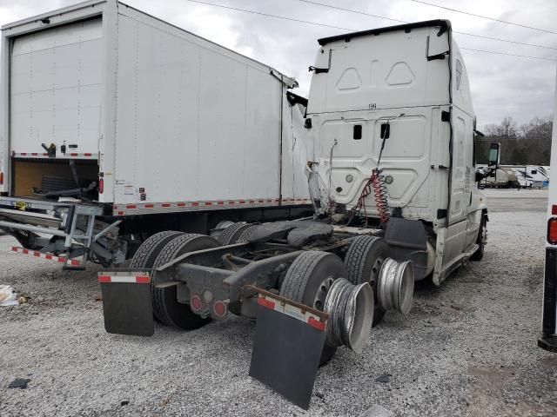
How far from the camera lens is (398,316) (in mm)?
5184

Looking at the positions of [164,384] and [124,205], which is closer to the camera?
[164,384]

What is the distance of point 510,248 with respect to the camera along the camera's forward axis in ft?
33.9

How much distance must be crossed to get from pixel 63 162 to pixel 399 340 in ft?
18.6

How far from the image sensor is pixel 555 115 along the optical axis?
3.62 meters

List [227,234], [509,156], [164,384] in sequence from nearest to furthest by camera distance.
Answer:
[164,384] < [227,234] < [509,156]

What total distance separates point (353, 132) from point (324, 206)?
1193 millimetres

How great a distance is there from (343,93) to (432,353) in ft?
12.7

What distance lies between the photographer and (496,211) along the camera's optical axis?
21.3 m

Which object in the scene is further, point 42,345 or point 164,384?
point 42,345

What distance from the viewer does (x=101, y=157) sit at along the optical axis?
527 centimetres

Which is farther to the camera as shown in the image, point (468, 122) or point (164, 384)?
point (468, 122)

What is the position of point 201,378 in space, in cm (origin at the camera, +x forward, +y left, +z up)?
(346, 60, -134)

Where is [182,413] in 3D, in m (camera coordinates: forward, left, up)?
(2.94, 0.64, -1.37)

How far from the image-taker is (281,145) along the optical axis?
8.77 m

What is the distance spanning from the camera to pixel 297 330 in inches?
120

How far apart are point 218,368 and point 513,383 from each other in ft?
7.71

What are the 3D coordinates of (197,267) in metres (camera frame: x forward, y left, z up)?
(3.84, 0.71, -0.51)

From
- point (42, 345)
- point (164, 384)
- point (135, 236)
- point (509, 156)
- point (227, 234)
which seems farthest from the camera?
point (509, 156)

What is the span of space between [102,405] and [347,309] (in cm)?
188

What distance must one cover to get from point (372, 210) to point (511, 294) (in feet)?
7.54

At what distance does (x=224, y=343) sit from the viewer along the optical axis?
13.8ft

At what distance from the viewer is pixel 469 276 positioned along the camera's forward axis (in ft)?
24.4
